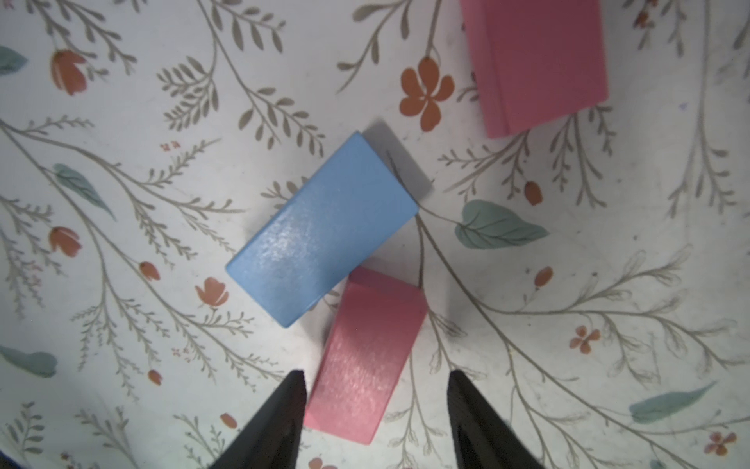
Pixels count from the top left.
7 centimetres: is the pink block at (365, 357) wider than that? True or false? false
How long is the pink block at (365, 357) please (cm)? 6.1 centimetres
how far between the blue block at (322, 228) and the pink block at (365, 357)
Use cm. 4.5 centimetres
